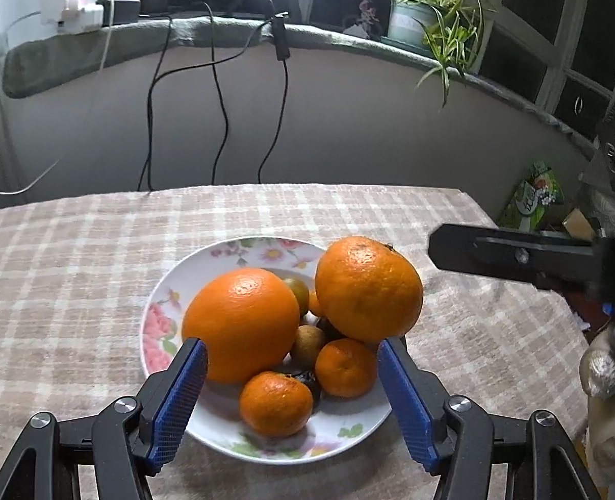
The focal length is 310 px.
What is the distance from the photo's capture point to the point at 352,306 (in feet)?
0.544

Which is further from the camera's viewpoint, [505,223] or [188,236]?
[505,223]

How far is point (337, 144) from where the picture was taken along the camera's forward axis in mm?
521

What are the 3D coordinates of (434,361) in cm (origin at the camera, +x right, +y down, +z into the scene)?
(10.5, 9.0, 23.1)

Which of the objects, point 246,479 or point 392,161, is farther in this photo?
point 392,161

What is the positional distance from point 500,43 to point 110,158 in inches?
68.97

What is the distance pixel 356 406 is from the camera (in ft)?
0.571

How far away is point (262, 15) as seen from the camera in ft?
1.216

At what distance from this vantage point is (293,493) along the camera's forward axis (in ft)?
0.474

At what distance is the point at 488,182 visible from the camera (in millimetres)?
691

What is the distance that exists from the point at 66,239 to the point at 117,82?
0.816ft

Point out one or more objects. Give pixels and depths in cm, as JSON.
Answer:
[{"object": "plate", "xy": [176, 299], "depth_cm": 20.7}, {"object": "tabletop", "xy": [44, 278], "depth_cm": 21.3}]

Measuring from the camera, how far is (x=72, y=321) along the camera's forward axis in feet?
0.640

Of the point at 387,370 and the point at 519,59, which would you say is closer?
the point at 387,370

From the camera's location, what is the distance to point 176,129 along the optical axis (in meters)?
0.425

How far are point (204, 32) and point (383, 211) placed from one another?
346 millimetres

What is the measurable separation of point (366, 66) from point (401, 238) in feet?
0.958

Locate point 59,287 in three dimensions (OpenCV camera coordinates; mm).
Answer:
(-217, 31, 212)
